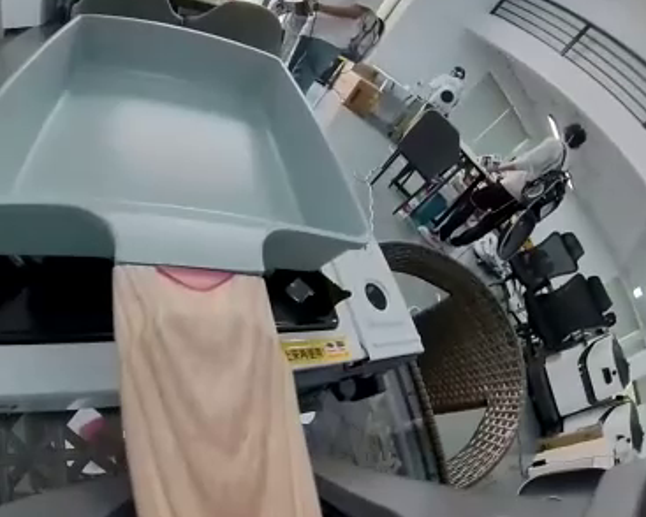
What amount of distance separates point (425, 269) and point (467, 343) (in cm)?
21.0

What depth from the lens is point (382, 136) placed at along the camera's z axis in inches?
152.52

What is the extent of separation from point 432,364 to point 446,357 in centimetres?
4.1

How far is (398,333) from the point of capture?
0.209m

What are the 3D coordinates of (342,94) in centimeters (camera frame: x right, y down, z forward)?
(39.2, -251.6, 402.6)

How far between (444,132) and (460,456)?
1.982m

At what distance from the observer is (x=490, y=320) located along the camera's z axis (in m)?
0.629

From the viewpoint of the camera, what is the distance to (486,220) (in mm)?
2499

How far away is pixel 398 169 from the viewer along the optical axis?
3.101m

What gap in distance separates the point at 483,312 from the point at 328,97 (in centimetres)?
391.0

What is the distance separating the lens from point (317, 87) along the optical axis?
12.592 feet

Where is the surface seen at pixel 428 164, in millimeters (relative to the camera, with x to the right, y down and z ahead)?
(782, -693, 2006)

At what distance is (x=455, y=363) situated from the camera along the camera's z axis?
63.6 cm

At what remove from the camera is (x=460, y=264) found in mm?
665

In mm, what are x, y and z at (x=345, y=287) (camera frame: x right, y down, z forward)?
(17, 21, 199)

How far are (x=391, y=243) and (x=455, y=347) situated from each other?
0.995ft

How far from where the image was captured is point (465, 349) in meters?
0.635

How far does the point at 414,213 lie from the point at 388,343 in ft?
8.220
